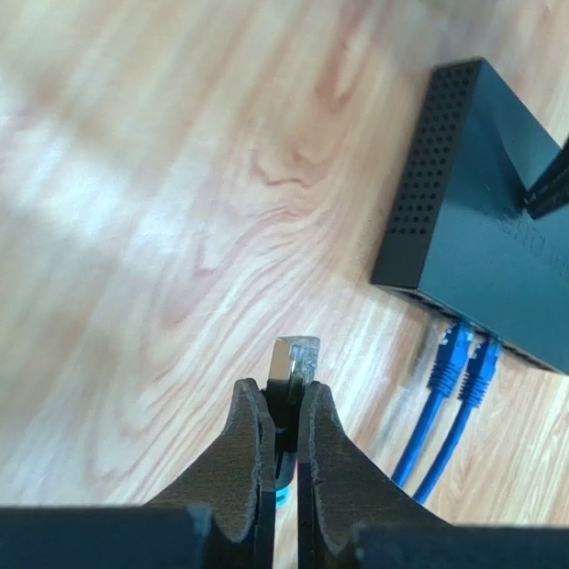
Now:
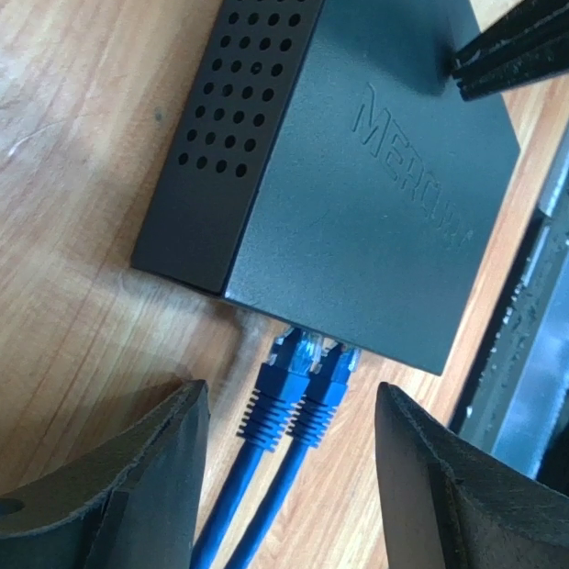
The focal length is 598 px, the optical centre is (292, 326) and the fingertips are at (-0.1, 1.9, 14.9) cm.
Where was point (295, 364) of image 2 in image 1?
[458, 343]
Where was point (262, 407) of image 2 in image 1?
[440, 368]
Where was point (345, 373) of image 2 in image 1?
[493, 358]
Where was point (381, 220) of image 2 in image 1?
[505, 256]
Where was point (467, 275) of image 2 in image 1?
out of view
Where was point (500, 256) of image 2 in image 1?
out of view
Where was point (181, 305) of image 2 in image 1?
[394, 307]
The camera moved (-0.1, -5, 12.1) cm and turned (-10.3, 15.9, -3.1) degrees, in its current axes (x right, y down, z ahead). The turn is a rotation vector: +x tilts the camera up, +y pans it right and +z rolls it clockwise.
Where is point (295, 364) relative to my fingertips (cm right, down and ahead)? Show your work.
Same point in image 1: (458, 343)
Lens distortion: small
Without the rotation = (458, 343) rotated by (10.3, -15.9, 3.1) degrees = (290, 240)
Shift in y = 240 - 364 = -124 px
Pixels from centre = 240 - 326 = -86 px
Depth = (focal length × move down - pixels from centre × move ahead) / shift = (598 × (-5) - (-86) × 12.1) / (-124) = (-2990 - (-1040.6)) / (-124) = -1949.4 / (-124) = 15.7 cm
Right of the camera = (x - centre x) × depth / focal length = (295 - 292) × 15.7 / 598 = 0.1 cm
Down from the camera = (y - centre y) × depth / focal length = (364 - 326) × 15.7 / 598 = 1.0 cm
From the fingertips = (right, down, depth) - fingertips = (0.1, 1.0, 15.7) - (-0.1, 1.9, 14.9) = (0.2, -0.9, 0.8) cm
Between the fingers? maybe
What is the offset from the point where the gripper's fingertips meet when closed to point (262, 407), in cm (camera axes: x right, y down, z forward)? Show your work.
Same point in image 1: (440, 368)
Lens distortion: small
Without the rotation = (440, 368) rotated by (10.3, -15.9, 3.1) degrees = (271, 263)
Shift in y = 263 - 407 = -144 px
Pixels from centre = 263 - 326 = -63 px
Depth = (focal length × move down - pixels from centre × move ahead) / shift = (598 × (-5) - (-63) × 12.1) / (-144) = (-2990 - (-762.3)) / (-144) = -2227.7 / (-144) = 15.5 cm
Right of the camera = (x - centre x) × depth / focal length = (262 - 292) × 15.5 / 598 = -0.8 cm
Down from the camera = (y - centre y) × depth / focal length = (407 - 326) × 15.5 / 598 = 2.1 cm
From the fingertips = (right, down, depth) - fingertips = (-0.8, 2.1, 15.5) - (-0.1, 1.9, 14.9) = (-0.7, 0.2, 0.6) cm
Between the fingers? yes
